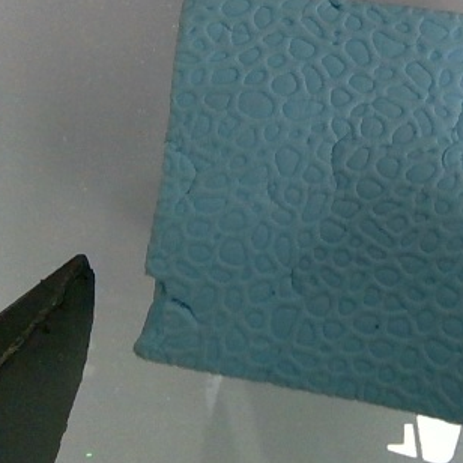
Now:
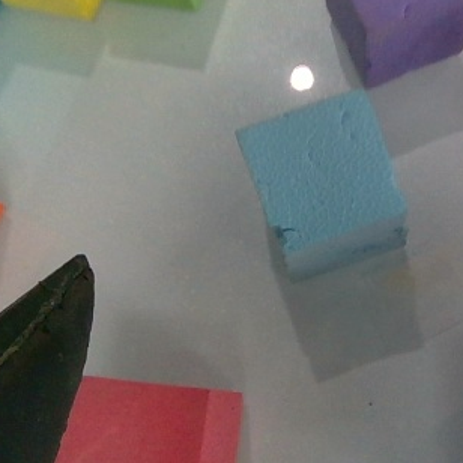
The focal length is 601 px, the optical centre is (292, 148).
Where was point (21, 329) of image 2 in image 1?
on the gripper
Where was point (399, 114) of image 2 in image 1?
out of view
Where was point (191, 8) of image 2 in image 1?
out of view
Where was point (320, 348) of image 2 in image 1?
out of view
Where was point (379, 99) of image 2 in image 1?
out of view
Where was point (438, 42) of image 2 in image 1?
out of view
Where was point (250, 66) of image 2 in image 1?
out of view
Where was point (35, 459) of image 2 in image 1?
on the gripper
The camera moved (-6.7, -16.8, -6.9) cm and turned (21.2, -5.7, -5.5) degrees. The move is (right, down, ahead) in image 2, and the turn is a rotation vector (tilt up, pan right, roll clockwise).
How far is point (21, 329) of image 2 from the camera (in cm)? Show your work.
In image 1: it moves with the camera, so can't triangulate
Depth by eye ~ 7.8 cm
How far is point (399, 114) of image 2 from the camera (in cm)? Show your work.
In image 1: out of view, so can't triangulate
Depth by eye ~ 32.0 cm
